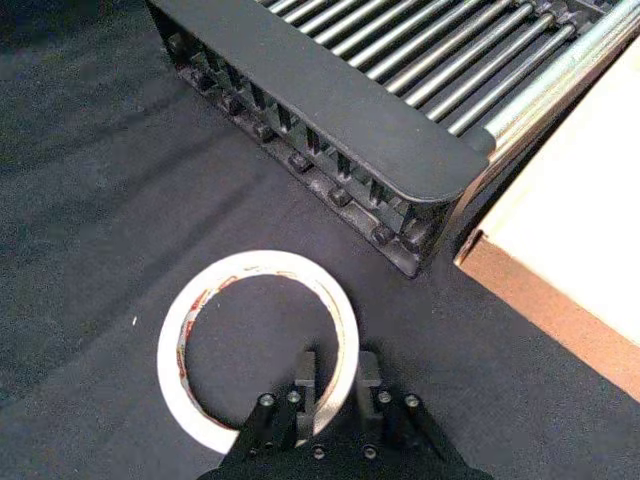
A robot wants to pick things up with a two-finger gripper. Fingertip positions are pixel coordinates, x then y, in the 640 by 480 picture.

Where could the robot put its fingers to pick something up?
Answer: [[188, 276], [250, 450]]

